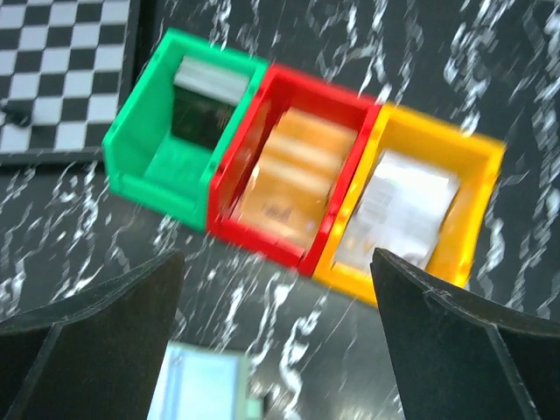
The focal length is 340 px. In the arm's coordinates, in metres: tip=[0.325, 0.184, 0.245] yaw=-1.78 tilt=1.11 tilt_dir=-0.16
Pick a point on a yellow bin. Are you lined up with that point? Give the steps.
Yellow bin: pixel (403, 130)
Where the gripper would land if lowered straight down: (298, 284)
Gap right in the picture ≈ 0.109 m
Gap up in the picture ≈ 0.148 m
Picture right, in the arm's axes = (cos(yaw), sin(yaw)) = (cos(-1.78), sin(-1.78)) = (-0.208, -0.978)
Picture up, in the arm's axes = (-sin(yaw), cos(yaw)) = (0.978, -0.208)
Move = gap right * picture right + gap up * picture up = 0.109 * (-0.208, -0.978) + 0.148 * (0.978, -0.208) = (0.122, -0.137) m
Goal = tip + move = (0.325, 0.184) + (0.122, -0.137) = (0.447, 0.047) m
Length of the move = sqrt(0.122^2 + (-0.137)^2) = 0.183 m
Lined up (within 0.02 m)? 0.183 >= 0.02, so no
